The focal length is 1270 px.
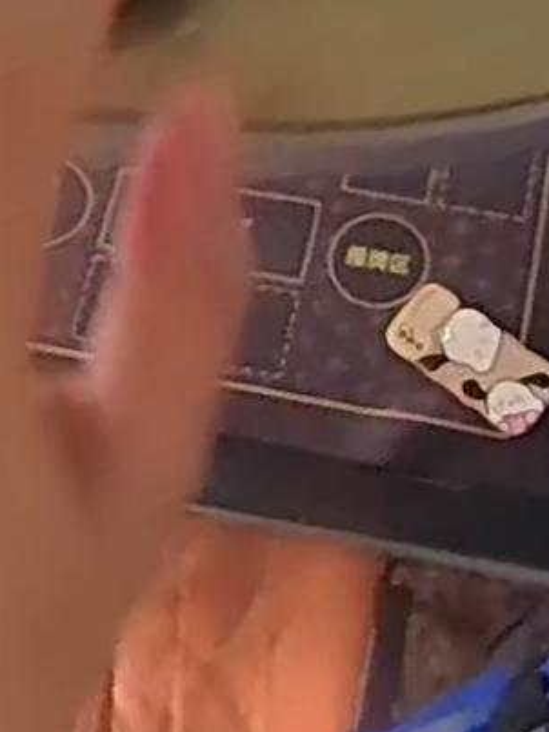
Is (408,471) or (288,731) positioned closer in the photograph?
(408,471)

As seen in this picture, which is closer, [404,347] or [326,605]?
[404,347]

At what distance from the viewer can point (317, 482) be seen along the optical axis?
48.62 inches

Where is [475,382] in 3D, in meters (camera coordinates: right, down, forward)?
(0.196, 0.016, 1.241)

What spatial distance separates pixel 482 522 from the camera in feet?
4.00

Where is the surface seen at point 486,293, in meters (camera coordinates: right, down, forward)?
(0.215, -0.073, 1.283)

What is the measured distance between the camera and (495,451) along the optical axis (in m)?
1.23

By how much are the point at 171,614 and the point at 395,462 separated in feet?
1.26

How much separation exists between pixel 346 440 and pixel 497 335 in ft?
0.60

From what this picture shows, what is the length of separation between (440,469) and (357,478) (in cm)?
8.1

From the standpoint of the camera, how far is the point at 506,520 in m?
1.22

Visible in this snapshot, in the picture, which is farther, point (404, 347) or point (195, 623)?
point (195, 623)

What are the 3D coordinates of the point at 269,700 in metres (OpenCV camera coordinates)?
(-0.004, 0.351, 1.395)

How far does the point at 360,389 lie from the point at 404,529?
0.462 feet

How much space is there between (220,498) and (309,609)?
0.788 feet

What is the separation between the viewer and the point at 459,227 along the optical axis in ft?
4.28

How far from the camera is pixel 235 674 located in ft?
4.65

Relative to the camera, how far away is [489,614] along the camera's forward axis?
1913 mm

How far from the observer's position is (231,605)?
143.8cm

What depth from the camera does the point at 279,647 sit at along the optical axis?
1.41 m

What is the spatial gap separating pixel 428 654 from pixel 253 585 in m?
0.56
